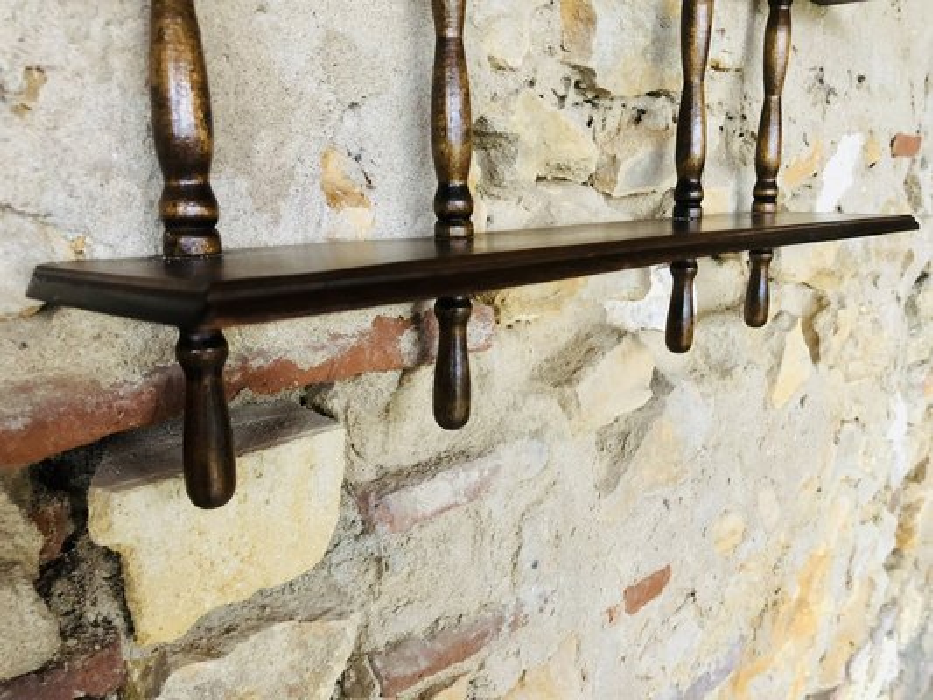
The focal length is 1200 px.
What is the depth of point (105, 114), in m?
0.676
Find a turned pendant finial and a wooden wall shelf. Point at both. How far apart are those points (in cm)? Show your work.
Turned pendant finial: pixel (207, 420), depth ≈ 61.7 cm
Wooden wall shelf: pixel (413, 270), depth ≈ 63.3 cm
Offset in the image plane ≈ 13.1 cm
Depth offset = 63.3 - 61.7 = 1.6 cm
Distance = sqrt(offset in the image plane^2 + depth offset^2) = sqrt(13.1^2 + 1.6^2) = 13.2 cm
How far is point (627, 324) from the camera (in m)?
1.047
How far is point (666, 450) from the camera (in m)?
1.082
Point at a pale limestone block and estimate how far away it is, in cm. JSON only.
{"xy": [226, 536], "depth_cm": 74.1}
